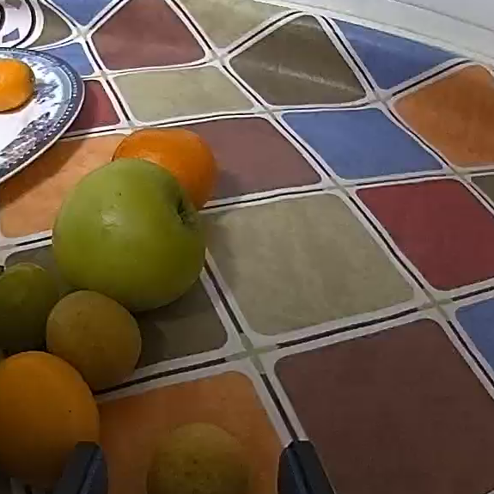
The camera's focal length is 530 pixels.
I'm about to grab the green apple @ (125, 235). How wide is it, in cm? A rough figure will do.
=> 5 centimeters.
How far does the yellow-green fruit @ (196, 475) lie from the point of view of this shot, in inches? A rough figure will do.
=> 5 inches.
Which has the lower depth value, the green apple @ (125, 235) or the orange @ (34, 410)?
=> The orange.
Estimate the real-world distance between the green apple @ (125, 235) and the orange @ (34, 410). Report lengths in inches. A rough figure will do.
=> 2 inches.
